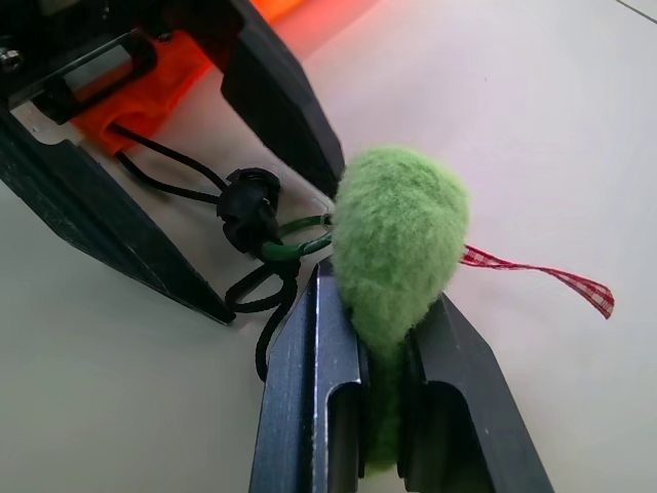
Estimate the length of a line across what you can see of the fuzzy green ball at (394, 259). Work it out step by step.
Actual size ≈ 4.6 cm
Edges: (370, 417), (411, 151)
Size in pixels = √((411 - 370)² + (417 - 151)²) = 269 px
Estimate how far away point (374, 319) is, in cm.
6.4
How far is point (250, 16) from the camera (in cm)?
10.8
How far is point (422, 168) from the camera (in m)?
0.070
